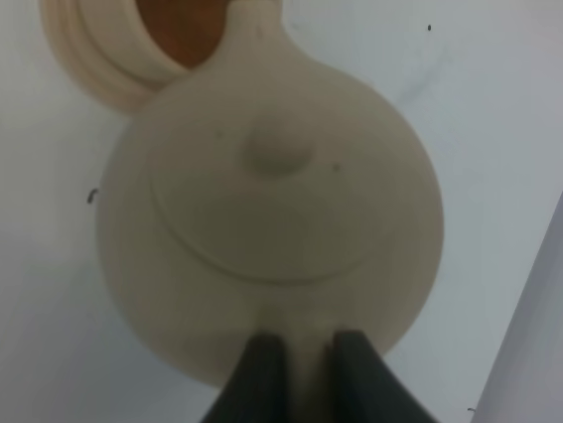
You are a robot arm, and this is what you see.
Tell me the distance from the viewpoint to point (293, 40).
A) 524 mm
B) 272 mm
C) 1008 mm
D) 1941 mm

B) 272 mm

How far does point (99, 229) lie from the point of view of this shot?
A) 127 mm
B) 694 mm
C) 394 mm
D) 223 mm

D) 223 mm

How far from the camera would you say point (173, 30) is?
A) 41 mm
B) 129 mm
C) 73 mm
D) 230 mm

D) 230 mm

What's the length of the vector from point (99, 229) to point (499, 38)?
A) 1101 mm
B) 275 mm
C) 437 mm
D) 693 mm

B) 275 mm

